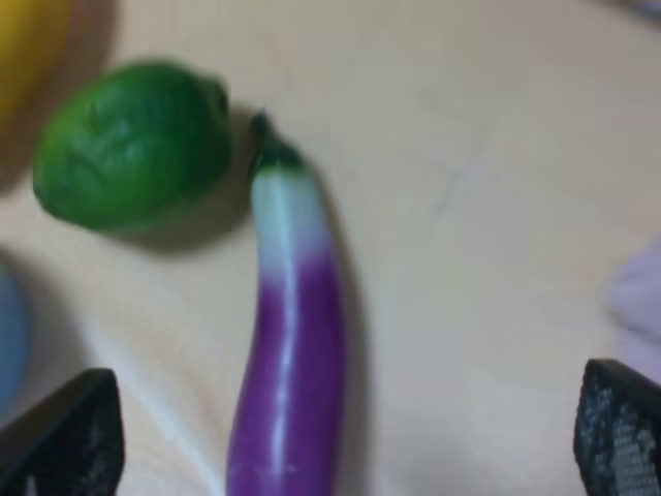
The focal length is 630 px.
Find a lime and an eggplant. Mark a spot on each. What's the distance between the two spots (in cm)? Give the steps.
Lime: at (132, 143), depth ≈ 23.7 cm
Eggplant: at (284, 342), depth ≈ 24.8 cm
Gap across the image ≈ 9.5 cm
Depth gap = 24.8 - 23.7 = 1.1 cm
Total distance = √(gap across the image² + depth gap²) = √(9.5² + 1.1²) = 9.6 cm
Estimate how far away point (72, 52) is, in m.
0.293
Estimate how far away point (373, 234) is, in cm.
29.7
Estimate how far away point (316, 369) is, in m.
0.248
